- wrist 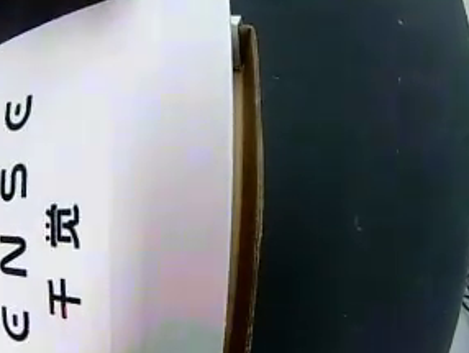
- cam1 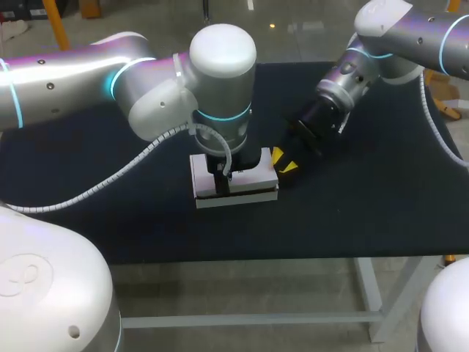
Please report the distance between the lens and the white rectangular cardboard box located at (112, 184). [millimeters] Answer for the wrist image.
95 mm.

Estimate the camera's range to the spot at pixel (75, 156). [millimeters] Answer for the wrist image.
99 mm.

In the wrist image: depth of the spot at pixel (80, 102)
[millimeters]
101 mm.

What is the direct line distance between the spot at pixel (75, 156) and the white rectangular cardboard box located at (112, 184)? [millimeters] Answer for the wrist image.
17 mm.

